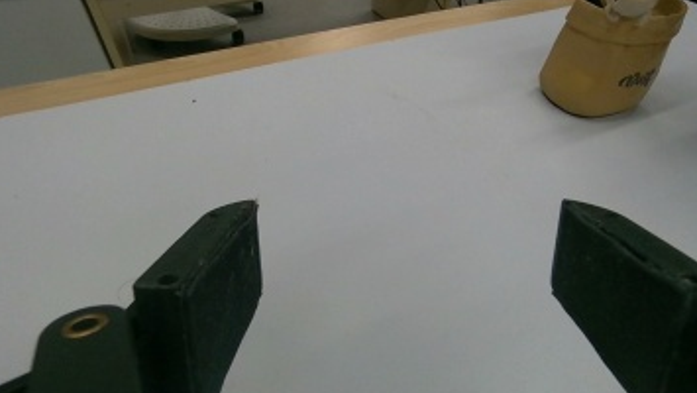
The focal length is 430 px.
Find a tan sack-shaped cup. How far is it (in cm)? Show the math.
Pixel: (601, 67)
Edges: (564, 26), (658, 71)
Size in the image = √((658 − 564)² + (71 − 26)²) = 104 px
Real size ≈ 7.6 cm
Depth = focal length × real size / size in the image = 430 × 7.6 / 104 = 31.4 cm
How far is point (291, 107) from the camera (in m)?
0.341
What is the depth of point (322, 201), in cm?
26.4
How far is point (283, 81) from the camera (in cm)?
37.1
